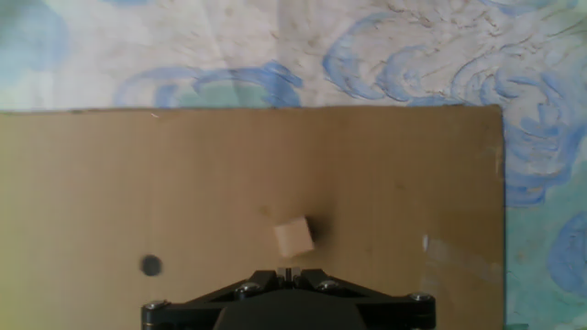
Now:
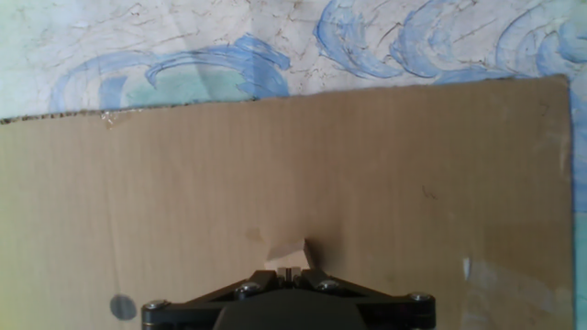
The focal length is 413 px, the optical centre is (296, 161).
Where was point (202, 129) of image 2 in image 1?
[233, 128]
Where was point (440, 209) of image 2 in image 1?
[408, 198]
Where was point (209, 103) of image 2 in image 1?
[239, 108]
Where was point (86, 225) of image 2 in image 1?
[134, 197]
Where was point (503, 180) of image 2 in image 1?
[454, 179]
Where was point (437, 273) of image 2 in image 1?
[405, 247]
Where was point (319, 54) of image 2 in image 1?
[325, 79]
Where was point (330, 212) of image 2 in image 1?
[327, 196]
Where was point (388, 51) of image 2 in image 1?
[374, 80]
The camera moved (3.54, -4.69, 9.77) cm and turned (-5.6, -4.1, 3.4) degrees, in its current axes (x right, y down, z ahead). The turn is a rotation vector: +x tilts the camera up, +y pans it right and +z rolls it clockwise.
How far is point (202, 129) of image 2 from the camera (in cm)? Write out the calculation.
In image 1: (233, 128)
Lens distortion: small
Without the rotation = (233, 128) rotated by (5.6, 4.1, -3.4) degrees = (259, 90)
Shift in x = 259 - 202 = 57 px
Pixels from centre = 259 - 296 = -37 px
Depth = (focal length * move right - pixels from centre * move ahead) / shift = (413 * 3.54 - (-37) * 9.77) / 57 = (1462.02 - (-361.49)) / 57 = 1823.51 / 57 = 32.0 cm
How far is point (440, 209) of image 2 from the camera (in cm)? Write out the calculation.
In image 1: (408, 198)
Lens distortion: small
Without the rotation = (408, 198) rotated by (5.6, 4.1, -3.4) degrees = (441, 150)
Shift in y = 150 - 209 = -59 px
Pixels from centre = 150 - 161 = -11 px
Depth = (focal length * move down - pixels from centre * move ahead) / shift = (413 * (-4.69) - (-11) * 9.77) / (-59) = (-1936.97 - (-107.47)) / (-59) = -1829.5 / (-59) = 31.0 cm
